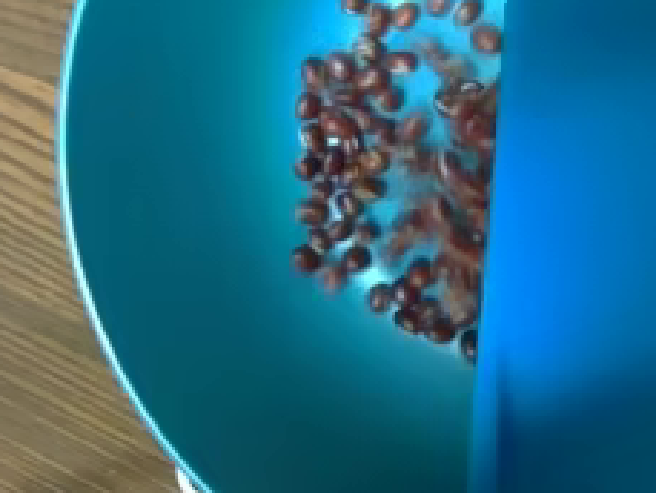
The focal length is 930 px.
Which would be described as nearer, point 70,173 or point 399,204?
point 70,173

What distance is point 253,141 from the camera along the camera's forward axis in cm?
22.7

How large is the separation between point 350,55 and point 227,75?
31mm

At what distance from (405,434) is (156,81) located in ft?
0.32

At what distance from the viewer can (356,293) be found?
0.774 feet

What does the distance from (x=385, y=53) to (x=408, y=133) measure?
0.066 feet

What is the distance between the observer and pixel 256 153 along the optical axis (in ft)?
0.75

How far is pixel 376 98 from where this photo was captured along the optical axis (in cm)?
22.9

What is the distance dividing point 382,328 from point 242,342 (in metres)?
0.04

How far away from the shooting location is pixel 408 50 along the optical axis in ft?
0.74

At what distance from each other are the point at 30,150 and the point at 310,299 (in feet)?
0.45

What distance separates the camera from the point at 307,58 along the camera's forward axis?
9.04 inches

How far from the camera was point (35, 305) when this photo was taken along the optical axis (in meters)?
0.34

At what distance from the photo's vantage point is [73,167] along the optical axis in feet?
0.64

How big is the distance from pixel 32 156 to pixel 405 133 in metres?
0.15

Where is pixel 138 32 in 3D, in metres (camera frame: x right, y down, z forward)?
(-0.037, -0.043, 0.196)

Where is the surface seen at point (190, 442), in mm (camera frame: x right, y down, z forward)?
(-27, 40, 198)

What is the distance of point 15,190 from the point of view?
33.2cm

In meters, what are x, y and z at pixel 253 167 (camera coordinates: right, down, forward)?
(-0.017, -0.019, 0.228)
